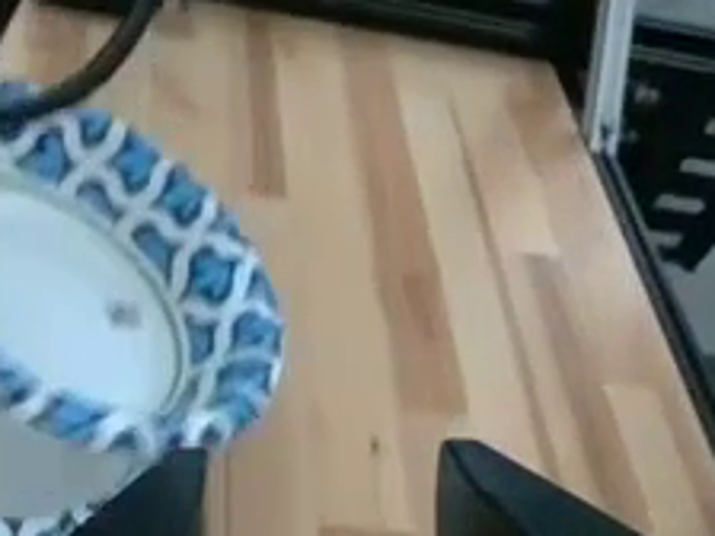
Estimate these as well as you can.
which of the surface at x=314, y=1 and the surface at x=592, y=263 does the camera see from farther away
Reply in plain English.
The more distant is the surface at x=314, y=1.
Tell me the distance from the camera to the surface at x=359, y=1. No need to be exact. Reply in plain English.
It's 80 cm away.
whether the surface at x=553, y=384 is farther from the viewer than the surface at x=525, y=161
Write 1 for yes and 0 for no.
0
Quick one: the surface at x=678, y=183 nearer the lens than the surface at x=483, y=177? Write 1 for yes and 0 for no.
0
